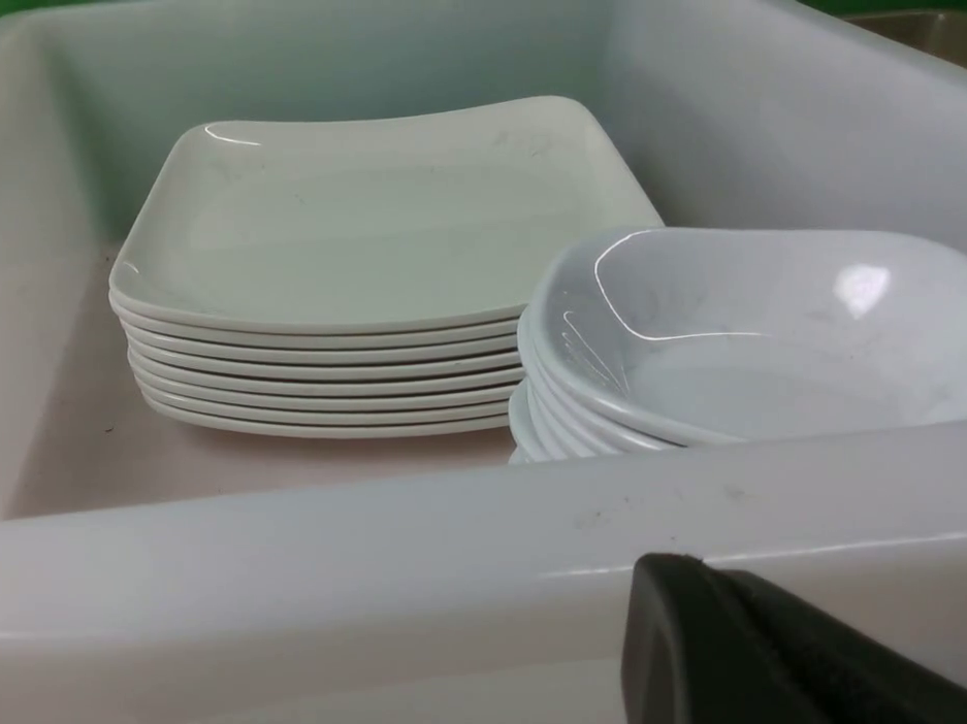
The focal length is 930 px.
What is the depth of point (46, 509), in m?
0.381
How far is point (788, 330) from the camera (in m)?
0.285
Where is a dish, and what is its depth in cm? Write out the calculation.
Position in the image: (415, 212)
Edges: (125, 241), (647, 201)
Size in pixels = √((647 − 125)² + (241 − 201)²) = 524 px
Physical size ≈ 23.7 cm
Distance = focal length × physical size ÷ size in pixels = 930 × 23.7 ÷ 524 = 42.1 cm
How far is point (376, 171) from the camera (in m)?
0.508
